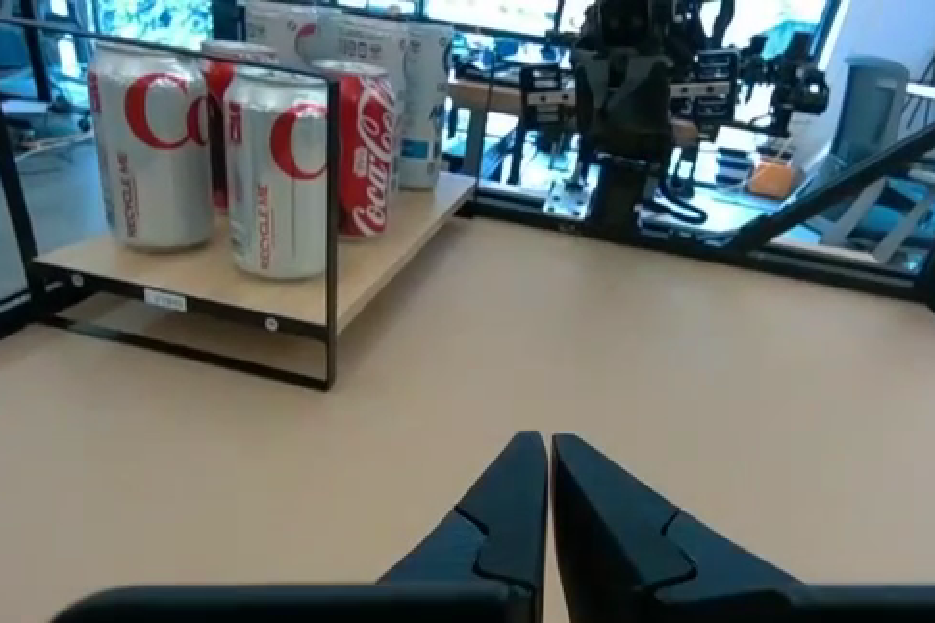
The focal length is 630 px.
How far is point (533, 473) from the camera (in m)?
0.087
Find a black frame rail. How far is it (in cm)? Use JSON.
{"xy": [52, 279], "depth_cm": 38.4}
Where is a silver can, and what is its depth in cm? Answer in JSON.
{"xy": [429, 49], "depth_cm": 56.3}
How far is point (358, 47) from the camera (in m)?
0.491
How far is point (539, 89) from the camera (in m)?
0.551
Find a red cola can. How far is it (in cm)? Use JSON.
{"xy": [370, 133], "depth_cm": 43.5}
